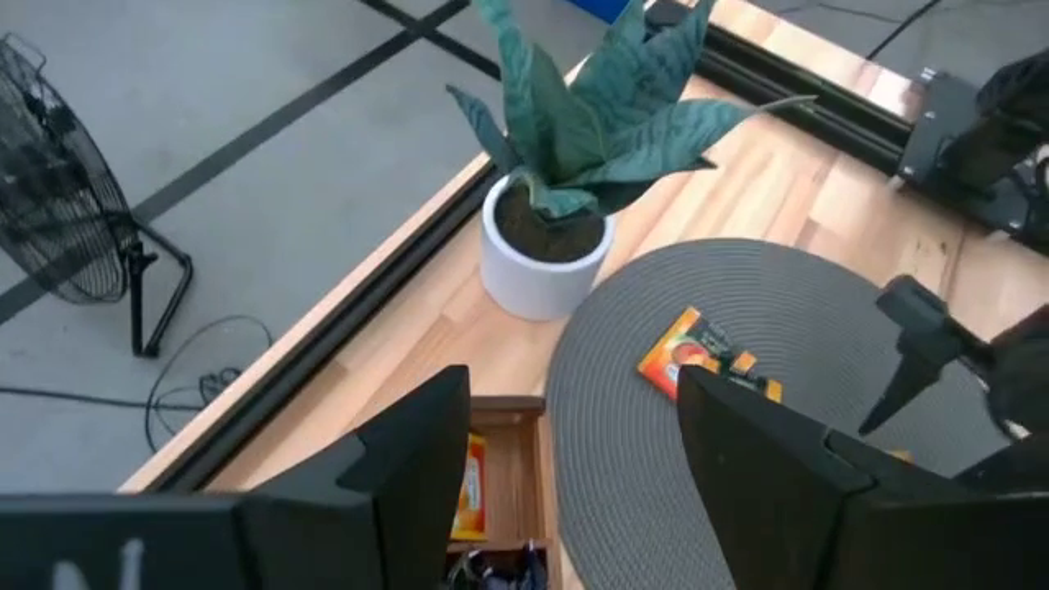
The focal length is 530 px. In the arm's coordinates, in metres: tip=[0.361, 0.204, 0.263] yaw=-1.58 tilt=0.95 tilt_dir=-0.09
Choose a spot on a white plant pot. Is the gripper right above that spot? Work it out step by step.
White plant pot: at (541, 289)
Where the gripper would land: (506, 558)
Error right in the image ~ 0.021 m
Error up in the image ~ 0.174 m
Image right, in the arm's axes = (cos(yaw), sin(yaw)) = (cos(-1.58), sin(-1.58)) = (-0.009, -1.000)
Image up, in the arm's axes = (-sin(yaw), cos(yaw)) = (1.000, -0.009)
Move = error right * image right + error up * image up = 0.021 * (-0.009, -1.000) + 0.174 * (1.000, -0.009) = (0.174, -0.023) m
Goal = tip + move = (0.361, 0.204) + (0.174, -0.023) = (0.535, 0.181) m
Length of the move = sqrt(0.174**2 + (-0.023)**2) = 0.176 m
Lined up (within 0.02 m)? 0.176 >= 0.02, so no
